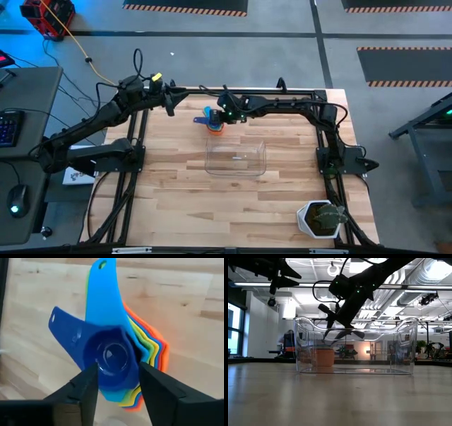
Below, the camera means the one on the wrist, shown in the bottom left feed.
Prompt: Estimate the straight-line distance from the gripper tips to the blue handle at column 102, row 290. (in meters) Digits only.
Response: 0.072

